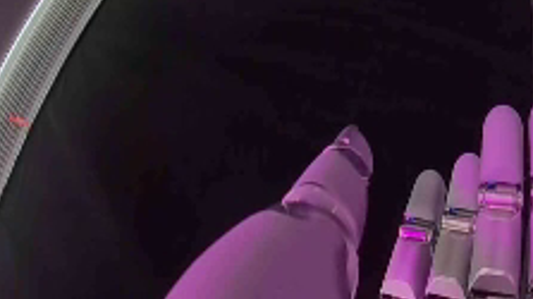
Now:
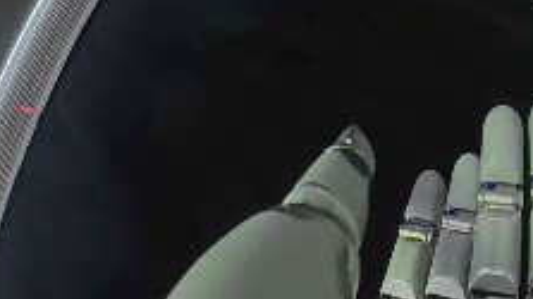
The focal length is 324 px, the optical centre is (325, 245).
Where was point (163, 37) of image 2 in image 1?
[155, 55]
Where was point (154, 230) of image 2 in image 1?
[140, 250]
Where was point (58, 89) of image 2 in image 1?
[50, 101]
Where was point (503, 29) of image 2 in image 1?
[490, 61]
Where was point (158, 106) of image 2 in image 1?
[148, 125]
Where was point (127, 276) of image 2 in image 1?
[113, 294]
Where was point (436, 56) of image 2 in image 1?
[423, 87]
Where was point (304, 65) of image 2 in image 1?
[293, 92]
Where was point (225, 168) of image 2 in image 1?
[213, 192]
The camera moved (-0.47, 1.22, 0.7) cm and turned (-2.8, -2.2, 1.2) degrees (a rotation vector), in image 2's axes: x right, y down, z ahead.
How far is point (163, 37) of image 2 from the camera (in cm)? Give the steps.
Same point in image 1: (155, 55)
Lens distortion: too large to triangulate
Depth ~ 82.8 cm
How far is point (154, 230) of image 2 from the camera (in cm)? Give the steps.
Same point in image 1: (140, 250)
Lens distortion: too large to triangulate
Depth ~ 67.3 cm
